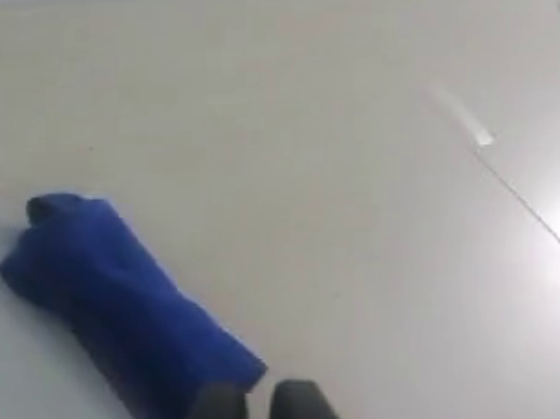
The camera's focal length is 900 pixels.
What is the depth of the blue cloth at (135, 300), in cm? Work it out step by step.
Real size ≈ 6.3 cm
Edges: (84, 349), (165, 272)
Apparent size = √((165 - 84)² + (349 - 272)²) = 112 px
Distance = focal length × real size / apparent size = 900 × 6.3 / 112 = 50.6 cm
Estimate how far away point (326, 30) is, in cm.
90.3
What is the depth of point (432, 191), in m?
0.79
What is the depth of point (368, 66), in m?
0.89
